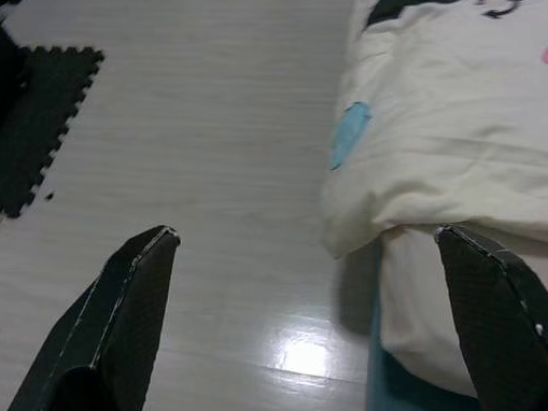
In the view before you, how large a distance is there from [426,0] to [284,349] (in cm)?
60.4

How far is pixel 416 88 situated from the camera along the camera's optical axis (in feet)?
1.650

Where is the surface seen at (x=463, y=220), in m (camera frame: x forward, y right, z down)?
(0.415, 0.179, 0.014)

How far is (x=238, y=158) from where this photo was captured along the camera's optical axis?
0.998 meters

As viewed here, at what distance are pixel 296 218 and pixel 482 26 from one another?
20.04 inches

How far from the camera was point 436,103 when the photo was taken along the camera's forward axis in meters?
0.480

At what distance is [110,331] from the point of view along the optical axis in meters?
0.071

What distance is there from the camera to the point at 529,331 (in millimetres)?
75

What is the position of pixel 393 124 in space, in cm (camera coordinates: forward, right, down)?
(49.1, 13.4, -9.1)

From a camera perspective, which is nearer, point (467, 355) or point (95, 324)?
point (95, 324)

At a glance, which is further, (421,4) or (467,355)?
(421,4)

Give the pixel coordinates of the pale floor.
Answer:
(198, 98)

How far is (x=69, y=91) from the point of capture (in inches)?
46.54

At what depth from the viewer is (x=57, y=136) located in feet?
3.635

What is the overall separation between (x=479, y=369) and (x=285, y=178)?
875 mm

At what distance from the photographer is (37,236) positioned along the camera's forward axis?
963mm

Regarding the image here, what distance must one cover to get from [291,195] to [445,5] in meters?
0.492

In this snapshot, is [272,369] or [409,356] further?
[272,369]
